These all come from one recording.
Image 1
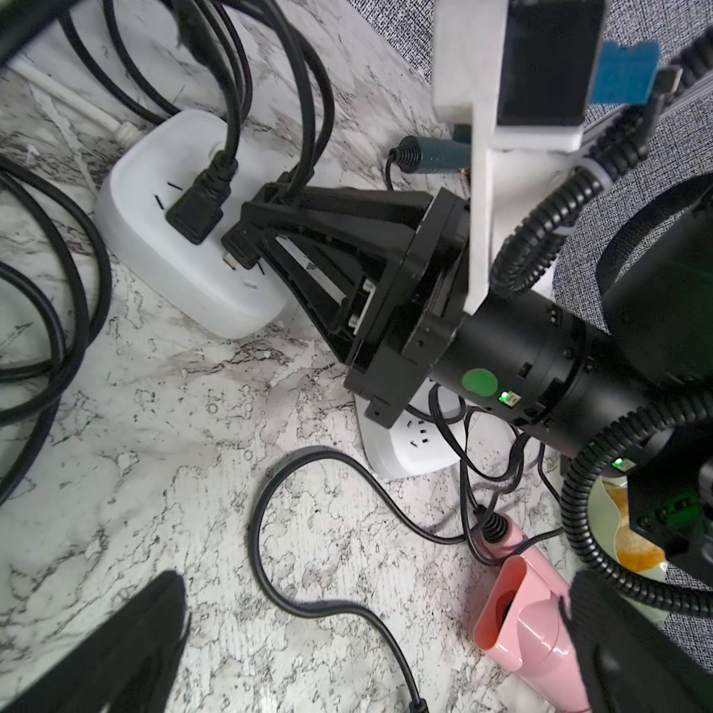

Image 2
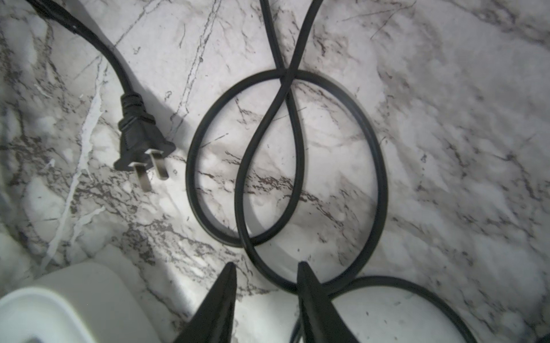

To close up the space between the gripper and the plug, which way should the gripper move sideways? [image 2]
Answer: left
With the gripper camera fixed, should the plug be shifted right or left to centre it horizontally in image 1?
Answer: right
